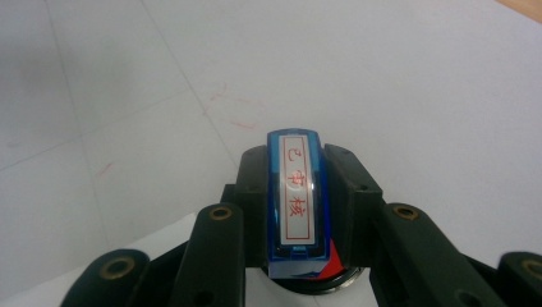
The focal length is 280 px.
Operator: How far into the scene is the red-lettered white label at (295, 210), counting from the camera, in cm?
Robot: 8.5cm
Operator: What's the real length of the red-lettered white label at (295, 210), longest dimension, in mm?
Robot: 35mm
